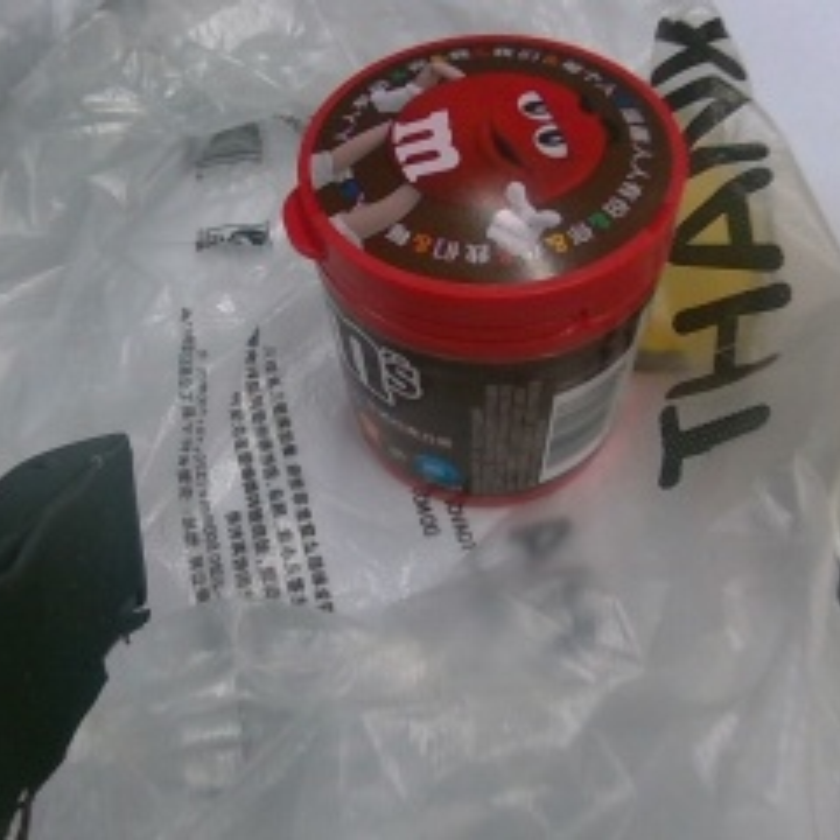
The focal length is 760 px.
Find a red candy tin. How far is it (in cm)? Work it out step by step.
Location: (484, 197)
Endpoints: (289, 206), (642, 307)
Size in pixels = √((642 - 289)² + (307 - 206)²) = 367 px
Actual size ≈ 6.0 cm
Depth = focal length × actual size / size in pixels = 760 × 6.0 / 367 = 12.4 cm
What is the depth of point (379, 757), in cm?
11.8
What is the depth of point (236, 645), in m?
0.129
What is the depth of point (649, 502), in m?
0.158
